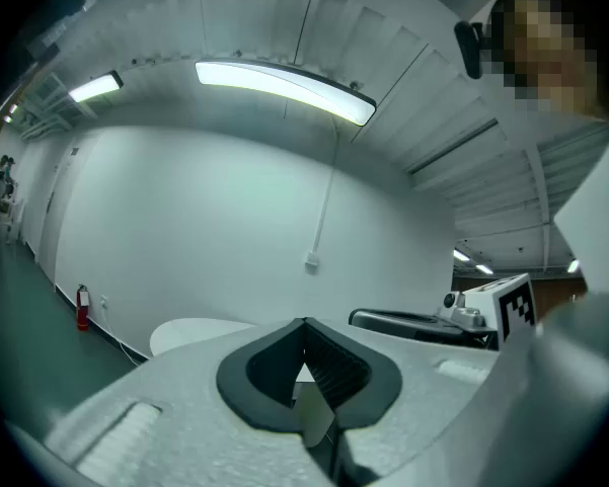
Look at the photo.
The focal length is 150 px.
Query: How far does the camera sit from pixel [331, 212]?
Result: 1.288 m.
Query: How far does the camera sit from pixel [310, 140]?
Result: 1.327 m.
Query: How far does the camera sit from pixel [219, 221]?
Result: 1.079 m.
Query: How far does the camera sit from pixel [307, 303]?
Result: 1.159 m.
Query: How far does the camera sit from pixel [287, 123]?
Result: 1.297 m.
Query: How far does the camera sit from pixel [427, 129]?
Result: 0.965 m.
